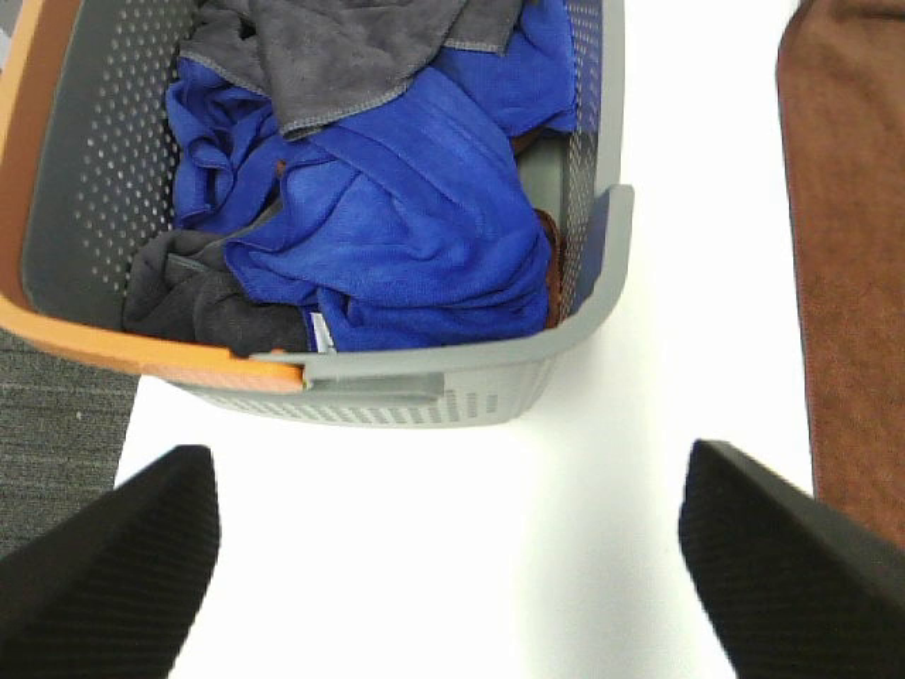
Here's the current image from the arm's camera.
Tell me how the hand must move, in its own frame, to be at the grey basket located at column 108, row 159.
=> Left by 17.6 cm, then up by 1.5 cm, then forward by 27.6 cm.
